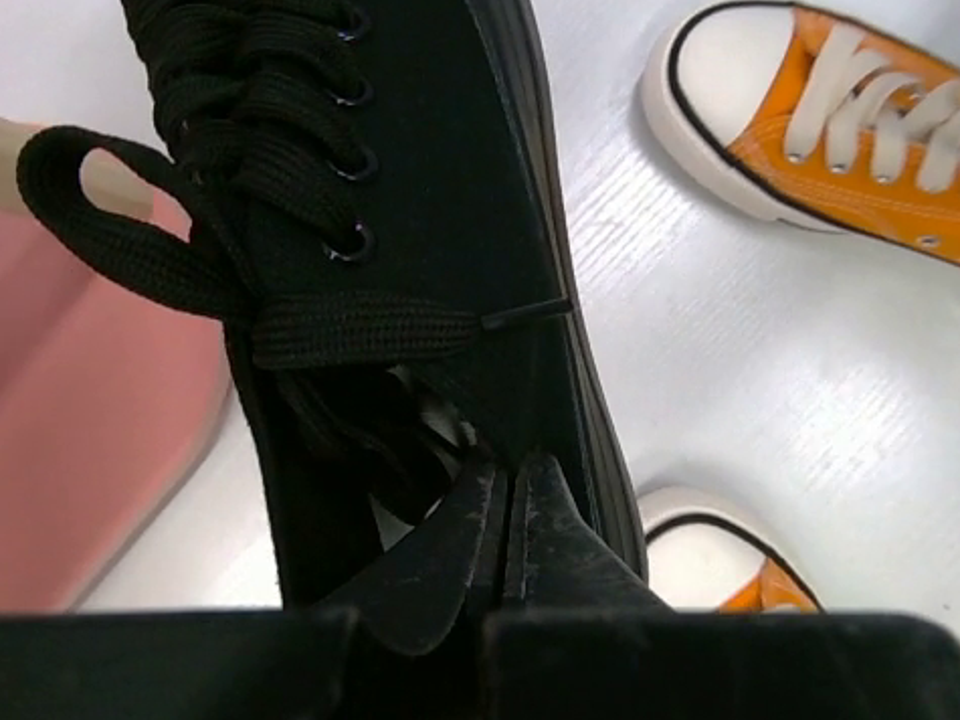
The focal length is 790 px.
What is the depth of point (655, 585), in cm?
31.3
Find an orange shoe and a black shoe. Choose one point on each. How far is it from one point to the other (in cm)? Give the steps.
Orange shoe: pixel (809, 116), depth: about 29.5 cm
Black shoe: pixel (332, 31), depth: about 15.2 cm
Difference across the image: about 14.3 cm
Depth difference = 29.5 - 15.2 = 14.3 cm
Straight-line distance = sqrt(difference across the image^2 + depth difference^2) = sqrt(14.3^2 + 14.3^2) = 20.2 cm
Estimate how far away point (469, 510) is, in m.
0.108
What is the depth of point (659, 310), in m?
0.352
